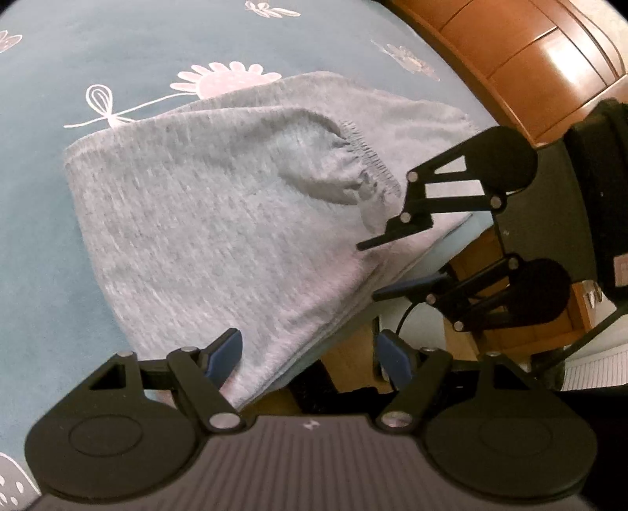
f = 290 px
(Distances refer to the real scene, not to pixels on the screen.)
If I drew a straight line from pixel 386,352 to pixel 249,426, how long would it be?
Measured point to point, pixel 386,352 and pixel 249,426 are 0.076 m apart.

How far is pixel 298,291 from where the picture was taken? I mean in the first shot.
Pixel 298,291 is at a depth of 0.202 m.

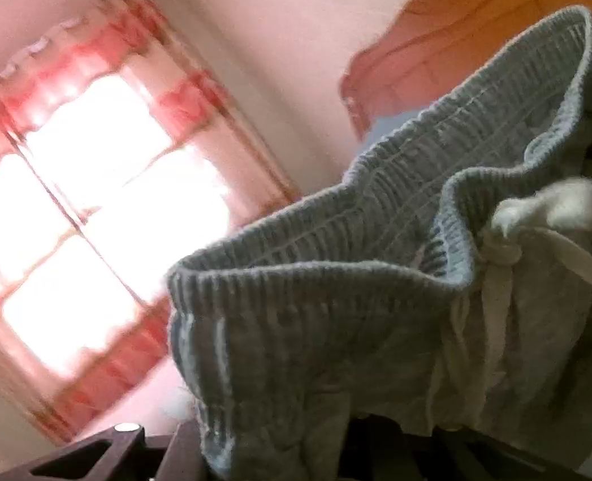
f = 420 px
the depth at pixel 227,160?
Relative to the camera, pixel 227,160 sits at a depth of 2.461 m.

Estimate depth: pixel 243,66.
Relative to the camera, pixel 243,66 sits at a depth of 2.513 m.

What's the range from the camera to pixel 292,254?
Pixel 292,254 lies at roughly 0.098 m from the camera.

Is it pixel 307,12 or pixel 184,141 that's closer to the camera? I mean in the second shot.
Measured from the camera, the closer of pixel 307,12 and pixel 184,141 is pixel 307,12.

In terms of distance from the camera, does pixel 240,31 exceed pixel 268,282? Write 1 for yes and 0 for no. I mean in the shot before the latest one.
1

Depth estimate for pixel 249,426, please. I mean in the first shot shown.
In camera coordinates, pixel 249,426 has a depth of 0.061 m.

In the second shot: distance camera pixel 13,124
Looking through the camera, pixel 13,124 is about 2.046 m away.

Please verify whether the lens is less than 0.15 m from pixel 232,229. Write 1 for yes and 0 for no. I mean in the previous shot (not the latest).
0

